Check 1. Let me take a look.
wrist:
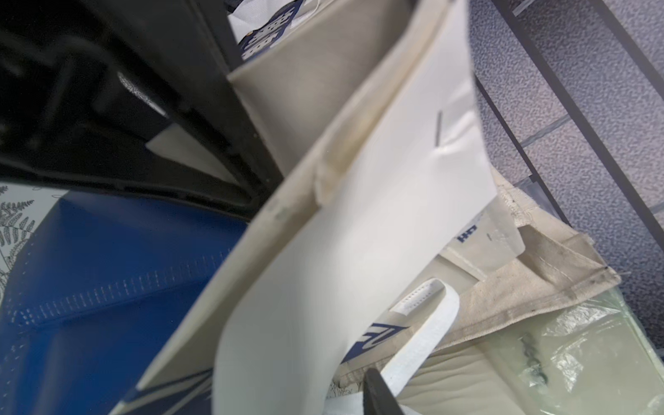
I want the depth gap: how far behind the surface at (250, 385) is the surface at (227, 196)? 29 millimetres.
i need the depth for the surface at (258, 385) 59 millimetres.
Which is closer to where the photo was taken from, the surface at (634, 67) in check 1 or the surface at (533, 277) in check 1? The surface at (533, 277) in check 1.
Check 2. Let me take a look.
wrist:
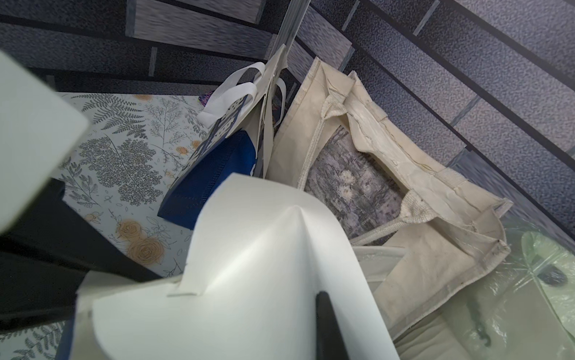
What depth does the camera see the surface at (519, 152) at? 423 millimetres.
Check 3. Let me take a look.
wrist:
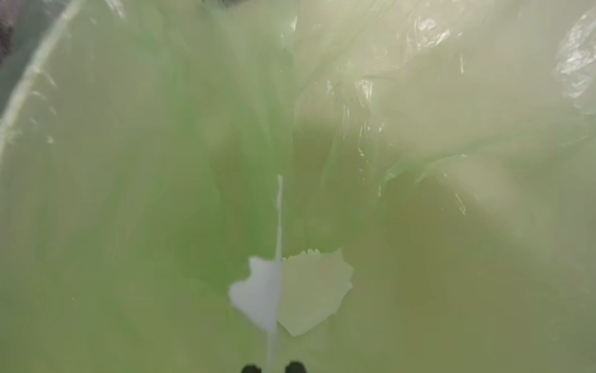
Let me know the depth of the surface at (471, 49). 196 millimetres.
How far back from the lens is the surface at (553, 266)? 209 millimetres.
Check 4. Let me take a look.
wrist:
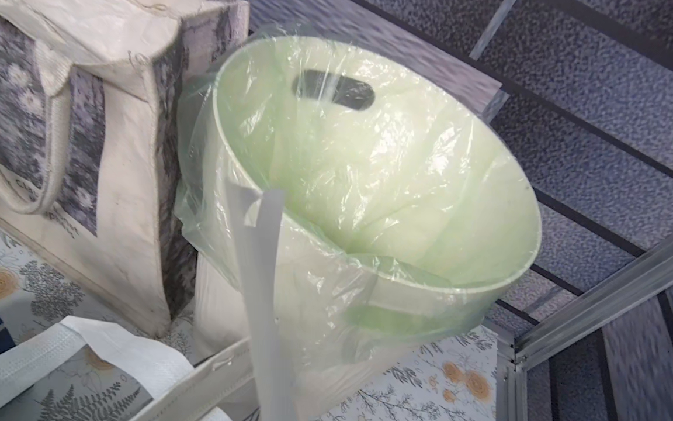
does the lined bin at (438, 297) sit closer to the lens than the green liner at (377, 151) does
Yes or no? Yes.
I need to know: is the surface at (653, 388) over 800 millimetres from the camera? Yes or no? No.
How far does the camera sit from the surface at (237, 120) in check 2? 297 millimetres.
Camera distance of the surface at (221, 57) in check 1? 60 millimetres.
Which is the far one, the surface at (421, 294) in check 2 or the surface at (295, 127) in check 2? The surface at (295, 127) in check 2.
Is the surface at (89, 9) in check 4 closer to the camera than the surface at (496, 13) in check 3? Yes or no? No.
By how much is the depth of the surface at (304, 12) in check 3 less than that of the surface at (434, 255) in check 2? 109 millimetres.
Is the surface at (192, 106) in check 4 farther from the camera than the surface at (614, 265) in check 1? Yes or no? No.
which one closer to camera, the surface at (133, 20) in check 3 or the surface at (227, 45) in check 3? The surface at (133, 20) in check 3.
